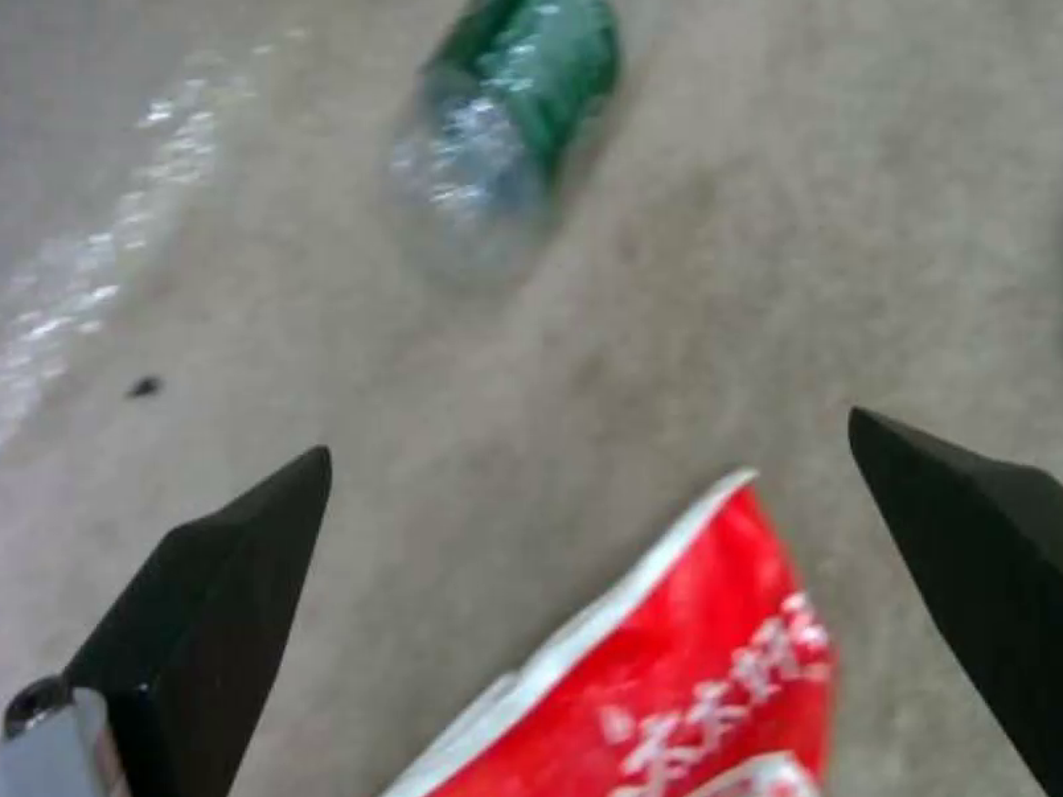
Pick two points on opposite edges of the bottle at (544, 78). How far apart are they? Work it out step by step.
Physical size ≈ 6.2 cm
Opposite edges: (451, 29), (604, 111)
Size in the image = √((604 - 451)² + (111 - 29)²) = 174 px
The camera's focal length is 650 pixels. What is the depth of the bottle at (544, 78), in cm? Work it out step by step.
Distance from the camera = focal length · physical size / size in the image = 650 · 6.2 / 174 = 23.2 cm
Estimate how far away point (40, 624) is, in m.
0.243
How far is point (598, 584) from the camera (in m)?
0.248
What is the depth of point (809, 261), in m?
0.274
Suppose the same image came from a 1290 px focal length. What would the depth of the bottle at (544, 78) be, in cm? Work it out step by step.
Distance from the camera = focal length · physical size / size in the image = 1290 · 6.2 / 174 = 46.0 cm
